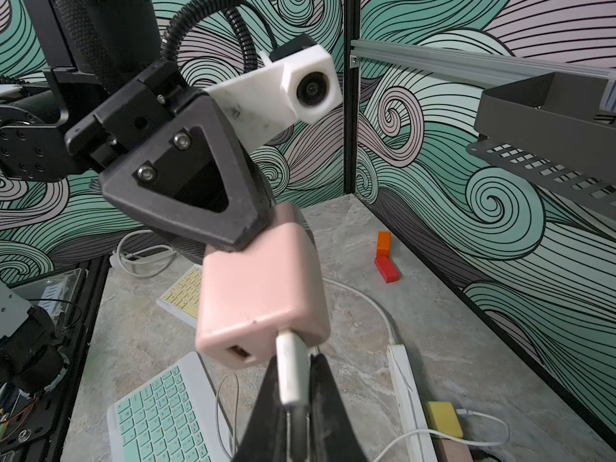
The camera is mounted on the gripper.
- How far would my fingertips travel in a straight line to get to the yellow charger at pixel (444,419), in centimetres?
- 41 cm.
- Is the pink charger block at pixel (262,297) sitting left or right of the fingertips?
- Left.
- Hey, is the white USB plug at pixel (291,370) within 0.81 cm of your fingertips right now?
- No.
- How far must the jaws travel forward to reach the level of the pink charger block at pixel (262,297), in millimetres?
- 7 mm.
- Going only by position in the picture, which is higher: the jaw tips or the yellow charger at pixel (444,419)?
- The jaw tips.
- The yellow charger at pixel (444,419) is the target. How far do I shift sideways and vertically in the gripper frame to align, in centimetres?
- Right by 20 cm, down by 32 cm.
